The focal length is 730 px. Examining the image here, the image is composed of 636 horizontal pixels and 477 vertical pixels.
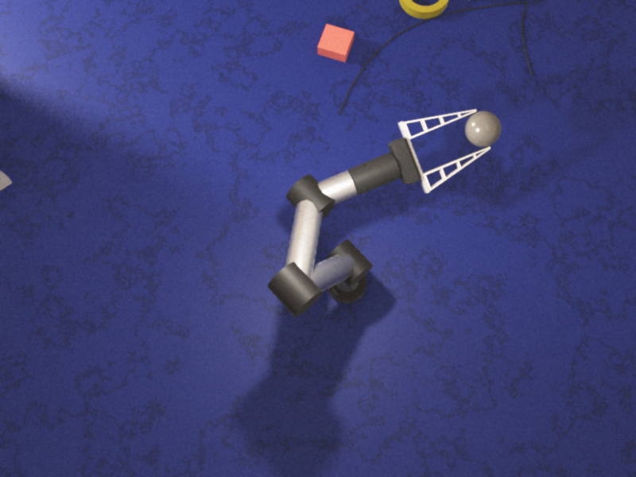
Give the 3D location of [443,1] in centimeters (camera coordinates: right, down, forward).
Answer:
(26.2, -49.7, 152.4)

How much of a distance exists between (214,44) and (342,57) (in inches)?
10.73

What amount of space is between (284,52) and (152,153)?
34.7 centimetres

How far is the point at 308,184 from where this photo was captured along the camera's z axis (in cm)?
113.3

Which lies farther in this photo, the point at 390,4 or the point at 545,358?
the point at 390,4

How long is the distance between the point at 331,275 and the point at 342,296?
0.23 metres

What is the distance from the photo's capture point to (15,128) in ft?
4.87

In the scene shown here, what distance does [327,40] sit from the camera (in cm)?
149.7

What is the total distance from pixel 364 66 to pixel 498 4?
32.2 cm

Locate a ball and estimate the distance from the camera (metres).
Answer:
(482,129), 1.138 metres

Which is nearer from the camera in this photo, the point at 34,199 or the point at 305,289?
the point at 305,289

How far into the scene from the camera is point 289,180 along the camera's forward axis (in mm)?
1444

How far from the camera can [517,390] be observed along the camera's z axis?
132.5cm

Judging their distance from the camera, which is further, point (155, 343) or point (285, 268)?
point (155, 343)

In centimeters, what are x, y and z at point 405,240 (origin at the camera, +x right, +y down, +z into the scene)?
(16.8, 0.4, 140.6)

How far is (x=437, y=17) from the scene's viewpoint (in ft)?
5.05

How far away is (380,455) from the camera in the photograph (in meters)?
1.30

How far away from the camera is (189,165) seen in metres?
1.46

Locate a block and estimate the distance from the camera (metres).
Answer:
(335, 43), 1.494 metres
